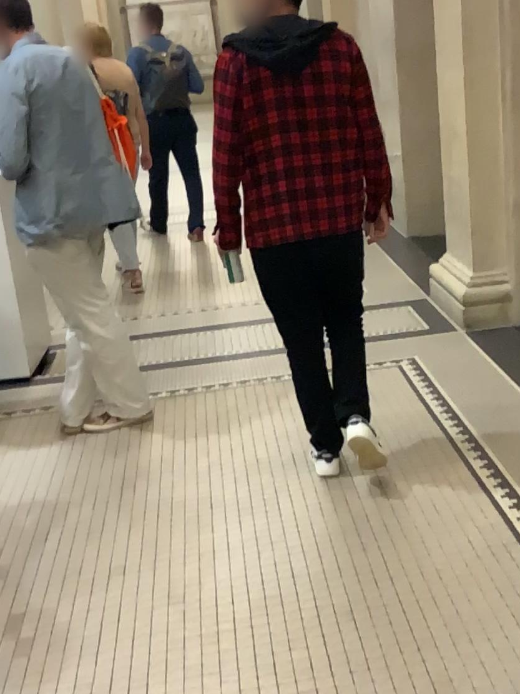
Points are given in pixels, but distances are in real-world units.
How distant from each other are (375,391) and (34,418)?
150 centimetres

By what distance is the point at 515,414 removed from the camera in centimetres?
386

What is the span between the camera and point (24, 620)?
2.82m

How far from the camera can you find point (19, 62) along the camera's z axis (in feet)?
12.4

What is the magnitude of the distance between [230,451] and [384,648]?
147 cm

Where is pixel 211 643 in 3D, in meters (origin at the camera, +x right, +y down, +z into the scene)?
(-0.12, 0.76, 2.60)

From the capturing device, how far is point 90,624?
9.03 feet

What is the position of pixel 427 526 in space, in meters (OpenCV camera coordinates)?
(0.52, 0.56, 3.08)

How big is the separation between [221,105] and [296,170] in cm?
31

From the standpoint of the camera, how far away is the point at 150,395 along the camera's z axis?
4508 mm

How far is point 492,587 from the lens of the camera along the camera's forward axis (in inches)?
106

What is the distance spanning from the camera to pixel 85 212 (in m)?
3.90

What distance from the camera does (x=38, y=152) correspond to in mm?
3760

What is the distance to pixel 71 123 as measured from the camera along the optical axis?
3775 millimetres

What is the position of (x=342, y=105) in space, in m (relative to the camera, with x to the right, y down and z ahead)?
(0.26, -0.75, 3.10)
